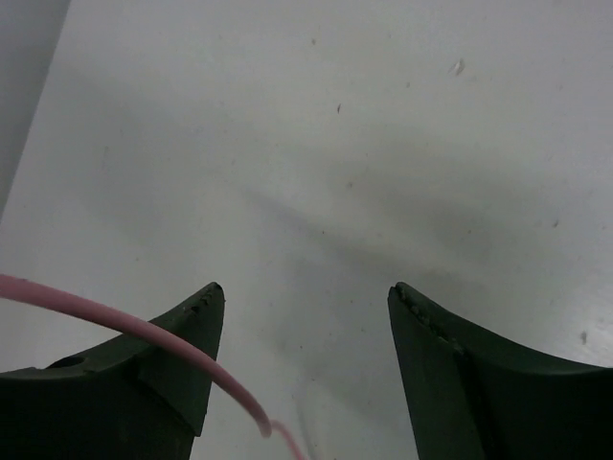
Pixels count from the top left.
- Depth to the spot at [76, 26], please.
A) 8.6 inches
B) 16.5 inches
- B
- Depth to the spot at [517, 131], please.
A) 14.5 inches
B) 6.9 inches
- B
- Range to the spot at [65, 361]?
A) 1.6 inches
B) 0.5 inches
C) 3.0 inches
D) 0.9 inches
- C
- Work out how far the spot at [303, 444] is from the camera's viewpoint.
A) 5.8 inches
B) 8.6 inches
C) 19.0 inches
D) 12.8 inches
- B
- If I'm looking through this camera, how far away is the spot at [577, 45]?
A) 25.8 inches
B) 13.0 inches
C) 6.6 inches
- C
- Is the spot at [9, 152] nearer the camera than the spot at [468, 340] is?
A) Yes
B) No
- B
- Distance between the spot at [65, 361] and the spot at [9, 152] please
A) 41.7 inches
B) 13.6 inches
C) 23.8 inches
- C
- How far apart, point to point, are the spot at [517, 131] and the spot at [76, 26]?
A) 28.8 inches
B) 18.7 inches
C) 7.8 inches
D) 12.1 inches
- B
